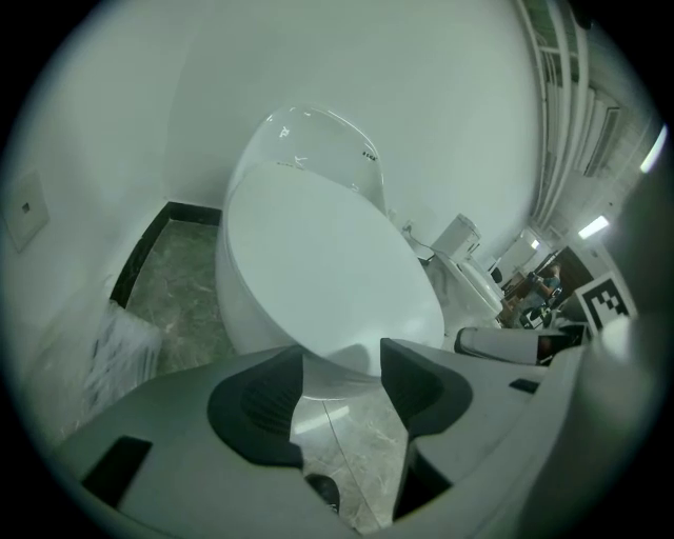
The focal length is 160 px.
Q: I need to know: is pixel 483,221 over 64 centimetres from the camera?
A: yes
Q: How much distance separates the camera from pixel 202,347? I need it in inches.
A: about 13.4 inches
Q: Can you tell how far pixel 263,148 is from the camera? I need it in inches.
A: about 10.4 inches
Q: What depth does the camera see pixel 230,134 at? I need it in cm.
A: about 42.3 centimetres
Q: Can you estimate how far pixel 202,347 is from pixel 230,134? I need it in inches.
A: about 29.1 inches
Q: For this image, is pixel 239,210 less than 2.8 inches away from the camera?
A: no
